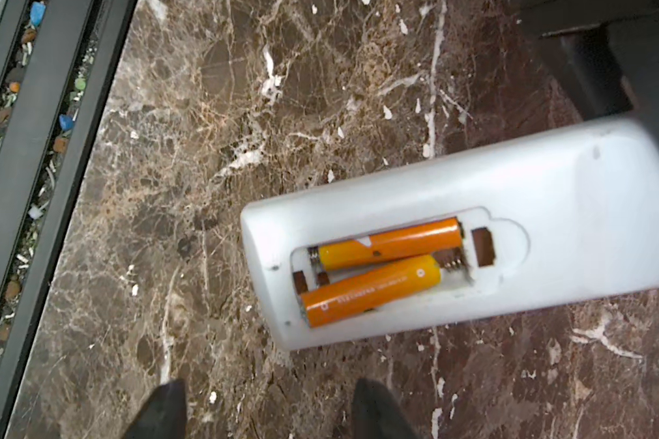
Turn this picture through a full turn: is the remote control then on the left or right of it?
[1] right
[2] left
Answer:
[1] right
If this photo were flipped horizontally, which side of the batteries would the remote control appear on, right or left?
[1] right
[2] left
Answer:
[2] left
